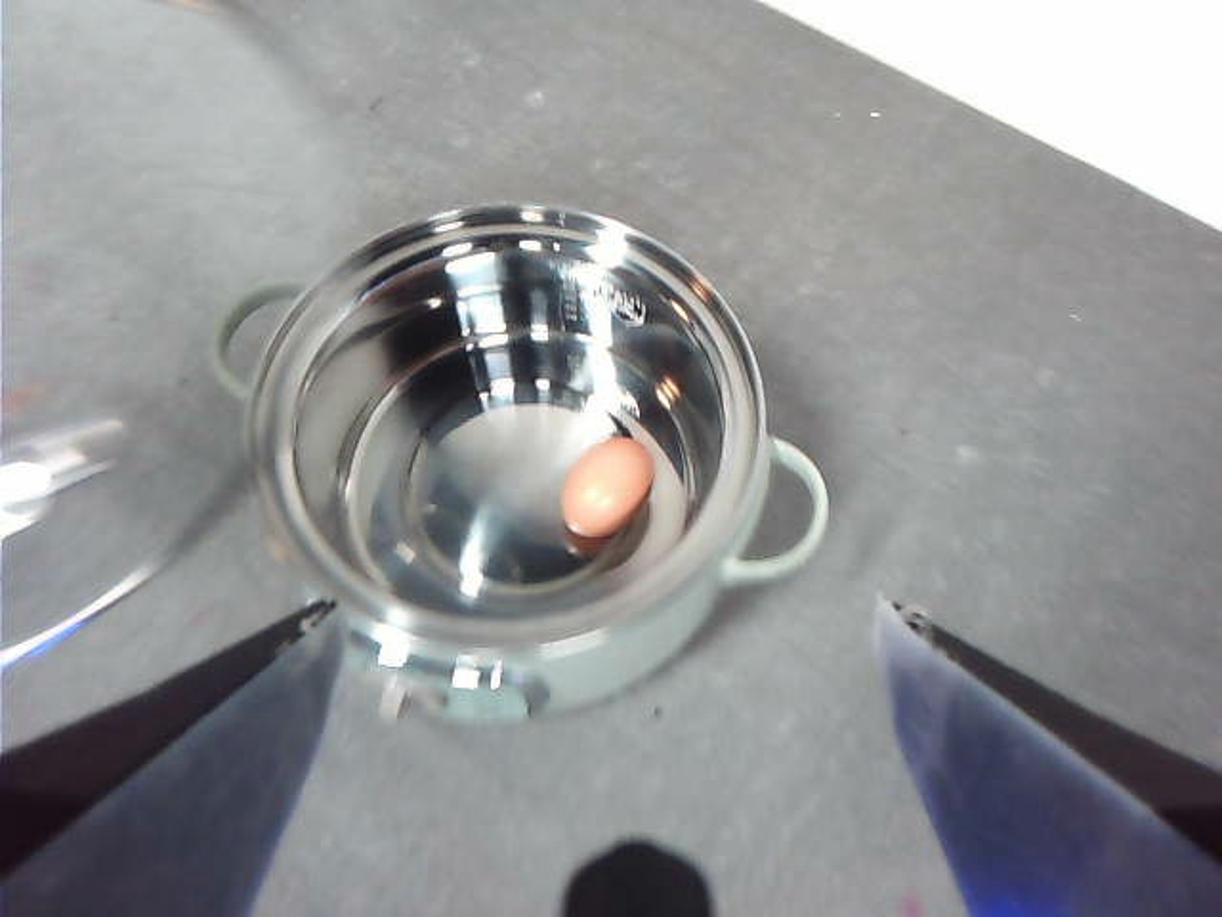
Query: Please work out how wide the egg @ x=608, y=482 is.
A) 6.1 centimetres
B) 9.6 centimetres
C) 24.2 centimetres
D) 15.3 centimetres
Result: A)
